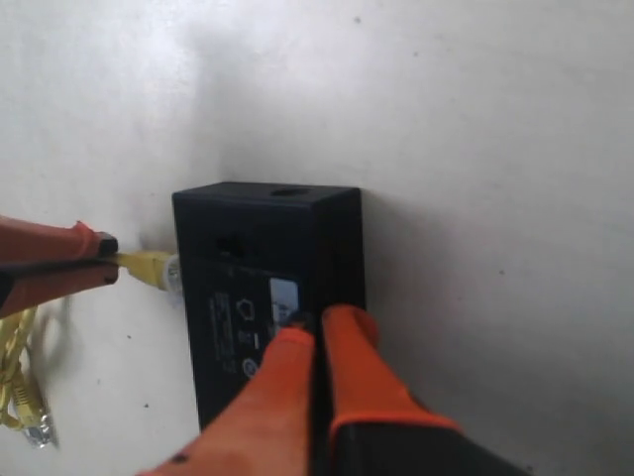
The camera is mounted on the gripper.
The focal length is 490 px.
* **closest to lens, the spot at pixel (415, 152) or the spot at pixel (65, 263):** the spot at pixel (415, 152)
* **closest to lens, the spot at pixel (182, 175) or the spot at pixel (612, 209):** the spot at pixel (612, 209)
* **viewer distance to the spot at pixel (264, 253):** 4.7 inches
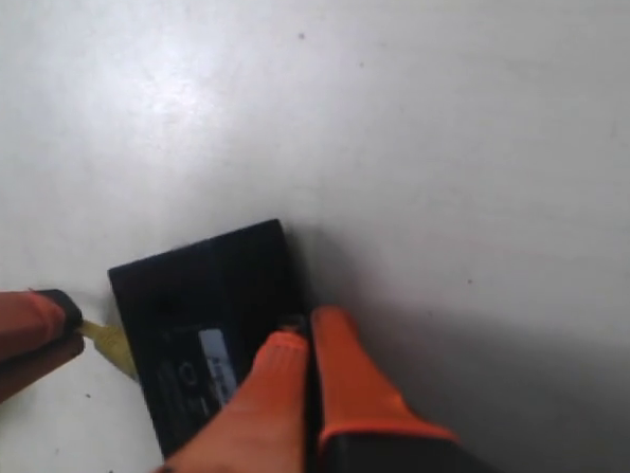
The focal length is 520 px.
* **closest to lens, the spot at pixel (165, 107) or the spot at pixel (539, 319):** the spot at pixel (539, 319)
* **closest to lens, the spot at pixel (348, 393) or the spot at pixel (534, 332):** the spot at pixel (348, 393)
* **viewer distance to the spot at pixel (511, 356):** 4.4 inches
